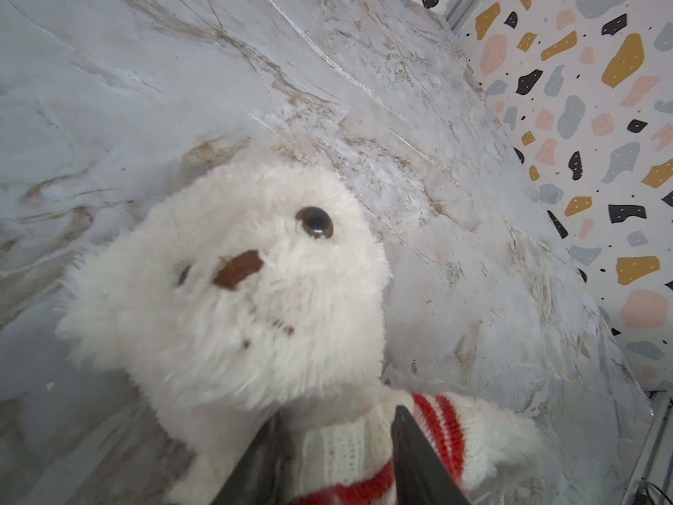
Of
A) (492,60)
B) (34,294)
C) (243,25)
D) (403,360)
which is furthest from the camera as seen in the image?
(492,60)

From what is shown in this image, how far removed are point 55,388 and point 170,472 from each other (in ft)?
0.20

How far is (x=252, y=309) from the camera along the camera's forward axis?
0.08m

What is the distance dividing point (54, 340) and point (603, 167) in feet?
2.22

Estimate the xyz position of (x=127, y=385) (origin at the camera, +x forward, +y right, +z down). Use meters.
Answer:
(0.135, -0.101, 0.060)

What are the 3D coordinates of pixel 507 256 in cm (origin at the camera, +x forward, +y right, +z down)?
(34.9, 21.1, 0.5)

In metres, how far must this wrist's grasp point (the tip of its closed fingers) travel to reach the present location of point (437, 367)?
0.17

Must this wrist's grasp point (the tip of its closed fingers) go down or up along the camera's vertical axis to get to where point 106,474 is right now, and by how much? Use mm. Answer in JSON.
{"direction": "down", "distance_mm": 35}

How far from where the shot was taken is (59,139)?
16.4 cm

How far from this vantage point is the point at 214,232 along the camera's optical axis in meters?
0.10

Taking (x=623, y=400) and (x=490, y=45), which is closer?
(x=623, y=400)

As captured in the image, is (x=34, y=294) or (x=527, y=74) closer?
(x=34, y=294)

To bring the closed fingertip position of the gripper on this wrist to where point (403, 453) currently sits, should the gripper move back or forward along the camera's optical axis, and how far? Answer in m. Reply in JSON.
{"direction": "back", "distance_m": 0.018}

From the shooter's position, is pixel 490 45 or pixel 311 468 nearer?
pixel 311 468

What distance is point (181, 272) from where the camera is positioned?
3.70 inches

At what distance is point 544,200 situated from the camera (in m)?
0.53

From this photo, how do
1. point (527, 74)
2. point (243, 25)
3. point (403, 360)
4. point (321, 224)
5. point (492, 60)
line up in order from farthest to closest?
point (492, 60)
point (527, 74)
point (243, 25)
point (403, 360)
point (321, 224)

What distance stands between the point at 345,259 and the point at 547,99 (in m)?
0.60

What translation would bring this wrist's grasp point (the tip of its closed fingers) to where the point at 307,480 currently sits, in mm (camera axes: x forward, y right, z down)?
(-14, -8, 5)

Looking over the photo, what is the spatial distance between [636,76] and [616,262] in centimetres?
26.1

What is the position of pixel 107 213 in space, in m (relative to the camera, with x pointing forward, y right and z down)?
(0.160, -0.128, -0.020)

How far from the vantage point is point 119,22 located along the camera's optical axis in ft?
0.69

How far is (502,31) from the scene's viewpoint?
1.813 feet

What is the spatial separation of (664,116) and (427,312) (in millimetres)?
482

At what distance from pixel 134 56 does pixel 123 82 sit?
0.03 metres

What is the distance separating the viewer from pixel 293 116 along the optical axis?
261 millimetres

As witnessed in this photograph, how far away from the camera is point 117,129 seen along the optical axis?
0.18 m
